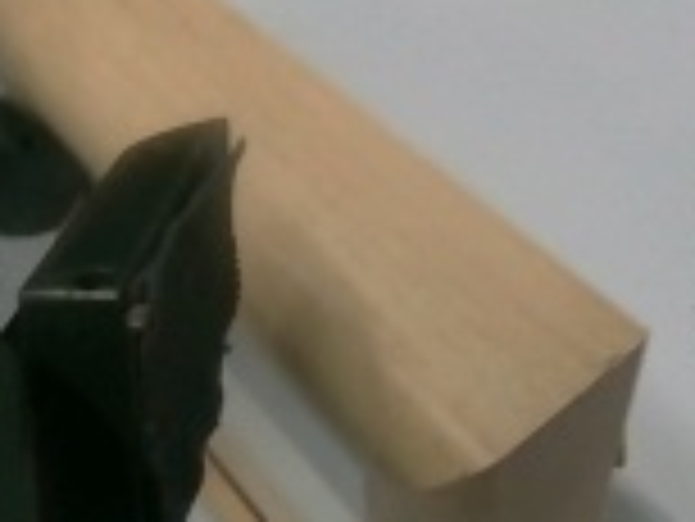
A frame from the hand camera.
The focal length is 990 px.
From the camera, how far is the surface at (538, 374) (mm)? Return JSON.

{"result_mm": 112}

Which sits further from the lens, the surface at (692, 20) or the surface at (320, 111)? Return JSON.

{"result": "surface at (692, 20)"}

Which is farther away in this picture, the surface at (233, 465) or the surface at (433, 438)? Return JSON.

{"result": "surface at (233, 465)"}

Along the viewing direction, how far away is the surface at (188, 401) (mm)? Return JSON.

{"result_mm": 81}

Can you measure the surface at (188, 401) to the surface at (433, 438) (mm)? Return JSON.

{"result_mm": 37}

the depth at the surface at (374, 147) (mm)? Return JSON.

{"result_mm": 138}

